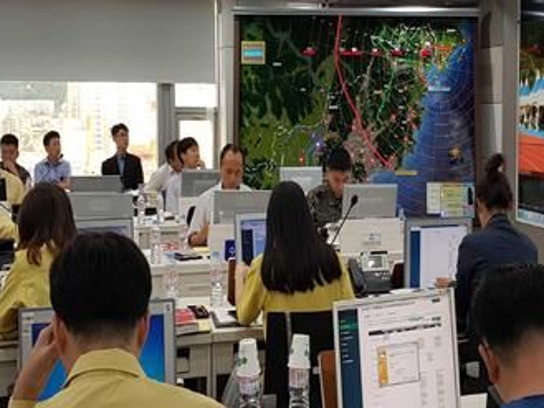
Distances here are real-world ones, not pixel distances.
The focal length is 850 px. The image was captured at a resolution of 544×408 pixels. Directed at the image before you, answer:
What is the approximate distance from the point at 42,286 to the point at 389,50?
21.6 feet

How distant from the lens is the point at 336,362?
91.9 inches

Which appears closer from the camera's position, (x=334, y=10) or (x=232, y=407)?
(x=232, y=407)

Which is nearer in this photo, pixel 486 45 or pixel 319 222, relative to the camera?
pixel 319 222

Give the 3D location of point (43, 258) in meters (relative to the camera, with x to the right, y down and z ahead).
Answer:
(-0.87, 0.21, 3.43)

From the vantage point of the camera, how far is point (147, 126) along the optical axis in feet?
34.8

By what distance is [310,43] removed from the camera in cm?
926

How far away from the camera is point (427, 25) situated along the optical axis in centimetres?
923

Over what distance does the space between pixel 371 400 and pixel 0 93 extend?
8659mm

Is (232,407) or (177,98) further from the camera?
(177,98)

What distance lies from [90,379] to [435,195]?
7223mm

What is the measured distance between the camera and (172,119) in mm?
10564

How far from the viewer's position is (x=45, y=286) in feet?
11.0

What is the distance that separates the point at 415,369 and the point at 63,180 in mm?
7064

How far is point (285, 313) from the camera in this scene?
10.7ft

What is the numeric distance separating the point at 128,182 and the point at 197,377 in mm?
6053

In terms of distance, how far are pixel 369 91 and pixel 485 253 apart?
19.2 ft

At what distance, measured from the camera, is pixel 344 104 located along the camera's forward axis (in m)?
9.33

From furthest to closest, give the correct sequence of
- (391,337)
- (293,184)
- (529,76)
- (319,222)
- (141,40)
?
(141,40)
(529,76)
(319,222)
(293,184)
(391,337)

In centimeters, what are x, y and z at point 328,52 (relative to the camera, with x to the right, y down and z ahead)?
(61, -166, 927)

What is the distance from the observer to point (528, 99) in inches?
331

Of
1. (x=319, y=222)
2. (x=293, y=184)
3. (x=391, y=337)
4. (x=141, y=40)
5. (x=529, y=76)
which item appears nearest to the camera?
(x=391, y=337)

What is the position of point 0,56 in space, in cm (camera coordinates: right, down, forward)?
(-300, -165, 991)
